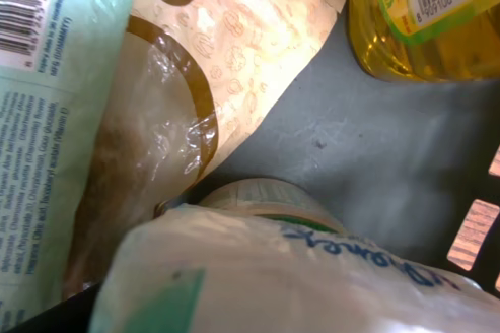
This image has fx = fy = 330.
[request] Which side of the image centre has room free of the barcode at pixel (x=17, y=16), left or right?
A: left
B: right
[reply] B
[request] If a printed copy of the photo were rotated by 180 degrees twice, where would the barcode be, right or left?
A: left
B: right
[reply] A
